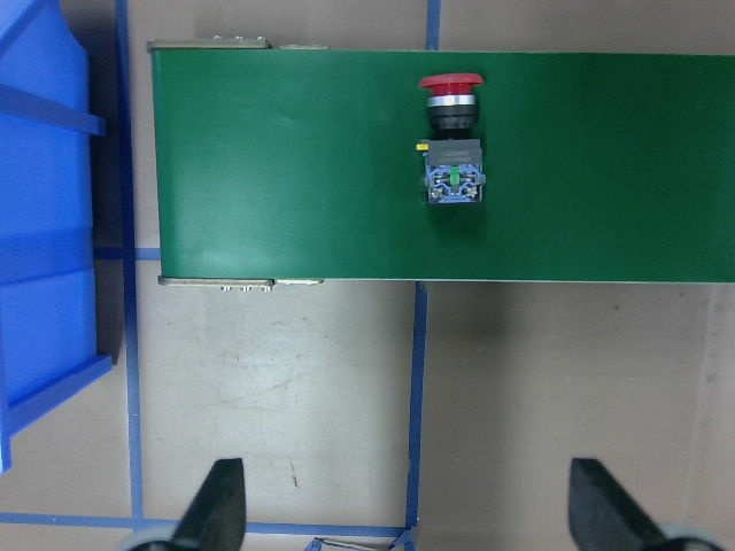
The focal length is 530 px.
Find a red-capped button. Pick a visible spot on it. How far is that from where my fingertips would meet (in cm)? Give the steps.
Where the fingertips would meet: at (411, 468), depth ≈ 16.0 cm
Red-capped button: at (450, 83), depth ≈ 34.3 cm
Ahead = object depth − fingertip depth = 34.3 − 16.0 = 18.3 cm
Right of the fingertips ≈ 3.9 cm
Down from the fingertips ≈ -18.3 cm
Total distance = √(ahead² + right² + down²) = √(18.3² + 3.9² + (-18.3)²) = 26.2 cm
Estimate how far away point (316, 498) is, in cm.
46.4
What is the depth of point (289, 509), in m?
0.47
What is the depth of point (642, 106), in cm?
35.2
